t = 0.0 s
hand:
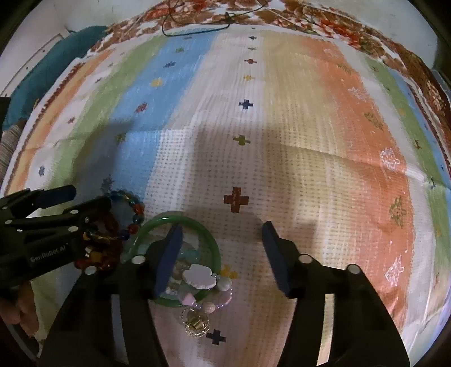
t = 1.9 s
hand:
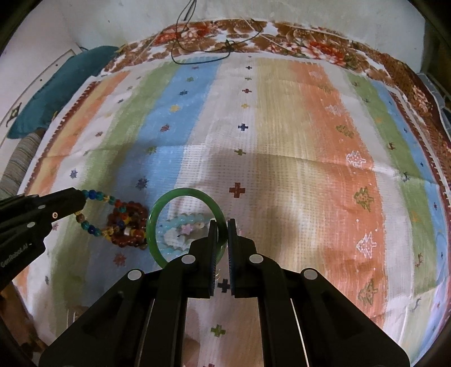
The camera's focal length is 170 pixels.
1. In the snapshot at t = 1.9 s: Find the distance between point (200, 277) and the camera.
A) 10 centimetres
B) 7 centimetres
B
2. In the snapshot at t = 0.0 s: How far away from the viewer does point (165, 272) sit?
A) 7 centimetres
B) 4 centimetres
A
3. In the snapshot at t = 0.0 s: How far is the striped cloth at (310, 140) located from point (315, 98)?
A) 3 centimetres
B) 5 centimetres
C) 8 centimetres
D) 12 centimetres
C
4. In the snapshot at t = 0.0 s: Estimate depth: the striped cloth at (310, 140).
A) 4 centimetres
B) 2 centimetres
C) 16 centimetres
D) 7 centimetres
C
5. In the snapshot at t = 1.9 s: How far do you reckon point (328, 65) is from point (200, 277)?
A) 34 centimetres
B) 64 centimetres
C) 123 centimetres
B
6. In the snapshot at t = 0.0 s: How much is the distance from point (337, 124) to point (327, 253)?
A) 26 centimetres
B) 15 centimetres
B
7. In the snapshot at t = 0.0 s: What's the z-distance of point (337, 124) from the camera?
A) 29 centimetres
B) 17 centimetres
B
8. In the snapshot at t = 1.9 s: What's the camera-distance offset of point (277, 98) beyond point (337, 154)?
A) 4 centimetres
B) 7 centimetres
B
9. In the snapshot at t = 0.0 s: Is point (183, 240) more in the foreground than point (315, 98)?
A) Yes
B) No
A
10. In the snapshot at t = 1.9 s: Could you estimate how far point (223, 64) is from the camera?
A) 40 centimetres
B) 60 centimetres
A
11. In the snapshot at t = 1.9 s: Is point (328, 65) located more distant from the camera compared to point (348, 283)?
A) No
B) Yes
B
